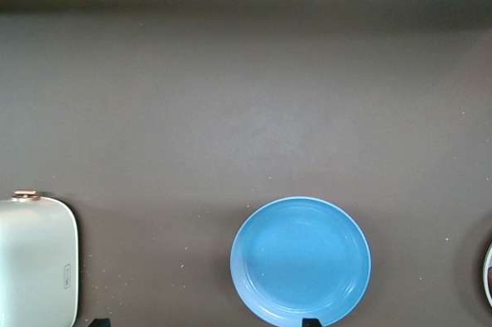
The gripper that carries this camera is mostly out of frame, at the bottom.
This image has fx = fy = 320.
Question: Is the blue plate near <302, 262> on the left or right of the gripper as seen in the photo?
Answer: Right.

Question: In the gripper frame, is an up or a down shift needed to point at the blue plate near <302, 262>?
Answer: Down.

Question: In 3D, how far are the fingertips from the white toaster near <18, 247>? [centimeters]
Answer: Approx. 34.4 centimeters.

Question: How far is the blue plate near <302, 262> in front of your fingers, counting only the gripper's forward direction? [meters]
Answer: Approx. 0.312 meters.

